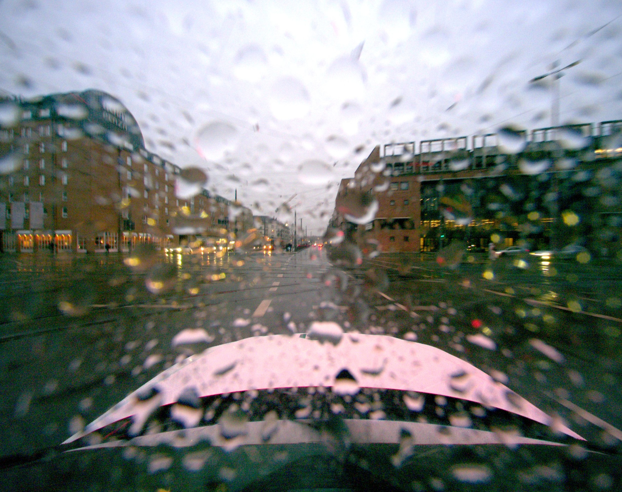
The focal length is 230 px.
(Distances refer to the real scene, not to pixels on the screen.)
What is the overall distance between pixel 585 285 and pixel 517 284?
2.32 metres

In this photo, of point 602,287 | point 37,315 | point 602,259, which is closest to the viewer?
point 37,315

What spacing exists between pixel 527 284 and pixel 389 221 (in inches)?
1629

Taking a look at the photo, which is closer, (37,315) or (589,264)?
(37,315)

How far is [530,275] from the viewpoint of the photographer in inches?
438

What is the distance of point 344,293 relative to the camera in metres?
7.22

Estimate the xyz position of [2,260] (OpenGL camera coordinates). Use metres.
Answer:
(-34.61, -1.76, -25.71)

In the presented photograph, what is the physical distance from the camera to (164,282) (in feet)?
32.1

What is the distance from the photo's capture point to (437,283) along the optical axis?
9.09m

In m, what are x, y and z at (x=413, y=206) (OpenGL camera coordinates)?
(17.71, 6.86, -42.07)

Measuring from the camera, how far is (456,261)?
61.6ft

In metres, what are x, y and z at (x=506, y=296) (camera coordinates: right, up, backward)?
(5.80, -1.54, -7.05)

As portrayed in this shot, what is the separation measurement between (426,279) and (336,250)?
163ft

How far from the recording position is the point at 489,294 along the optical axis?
24.0ft

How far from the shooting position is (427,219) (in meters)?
41.5

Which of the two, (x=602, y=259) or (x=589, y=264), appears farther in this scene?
(x=602, y=259)

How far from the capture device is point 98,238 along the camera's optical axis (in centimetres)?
4085

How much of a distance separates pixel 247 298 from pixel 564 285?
36.8 feet

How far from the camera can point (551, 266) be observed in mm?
17150

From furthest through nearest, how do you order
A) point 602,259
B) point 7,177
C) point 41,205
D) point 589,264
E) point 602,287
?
1. point 7,177
2. point 41,205
3. point 602,259
4. point 589,264
5. point 602,287

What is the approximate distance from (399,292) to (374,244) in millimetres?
38599

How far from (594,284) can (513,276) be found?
2436mm
